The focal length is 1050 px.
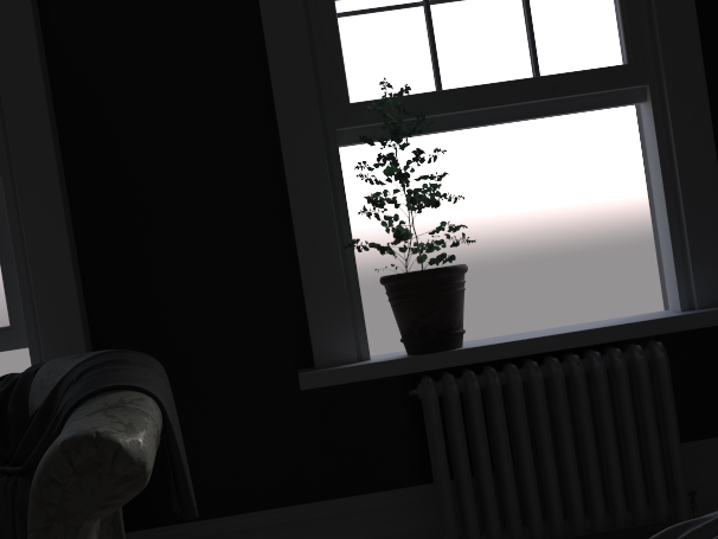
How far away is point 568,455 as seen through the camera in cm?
423

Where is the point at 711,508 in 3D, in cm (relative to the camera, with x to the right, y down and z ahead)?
(156, 106, 461)

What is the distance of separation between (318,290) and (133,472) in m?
1.71

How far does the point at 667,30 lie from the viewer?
4.56m

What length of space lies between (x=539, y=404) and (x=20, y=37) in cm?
261

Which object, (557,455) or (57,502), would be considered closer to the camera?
(57,502)

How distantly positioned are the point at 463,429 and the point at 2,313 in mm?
2002

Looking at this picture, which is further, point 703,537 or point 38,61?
point 38,61

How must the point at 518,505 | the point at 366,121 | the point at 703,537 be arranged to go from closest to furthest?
the point at 703,537 → the point at 518,505 → the point at 366,121

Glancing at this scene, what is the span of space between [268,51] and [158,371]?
1.63 m

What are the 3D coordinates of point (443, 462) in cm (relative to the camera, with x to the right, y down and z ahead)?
(34, 78, 419)

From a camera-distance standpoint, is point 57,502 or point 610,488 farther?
point 610,488

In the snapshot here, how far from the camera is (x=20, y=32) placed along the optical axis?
4375mm

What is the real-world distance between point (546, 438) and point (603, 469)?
328 mm

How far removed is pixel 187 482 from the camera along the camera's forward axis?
3.21m

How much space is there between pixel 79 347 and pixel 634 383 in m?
2.31

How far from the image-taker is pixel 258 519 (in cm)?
450

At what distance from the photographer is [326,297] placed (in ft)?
14.5

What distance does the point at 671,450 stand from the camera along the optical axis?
14.0 ft

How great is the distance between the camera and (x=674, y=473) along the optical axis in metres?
4.27

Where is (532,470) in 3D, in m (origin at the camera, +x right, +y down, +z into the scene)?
(0.70, 0.81, 4.22)

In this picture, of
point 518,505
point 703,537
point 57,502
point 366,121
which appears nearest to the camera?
point 703,537

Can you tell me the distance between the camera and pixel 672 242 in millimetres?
4568
